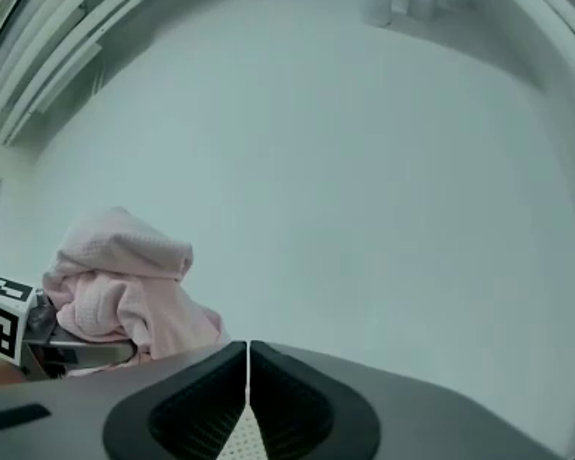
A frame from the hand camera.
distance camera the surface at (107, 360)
16.5 centimetres

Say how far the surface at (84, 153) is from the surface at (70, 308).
140.4 centimetres

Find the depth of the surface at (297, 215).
65.8 centimetres

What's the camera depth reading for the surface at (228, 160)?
73.0 centimetres

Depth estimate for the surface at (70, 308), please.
15.6 centimetres

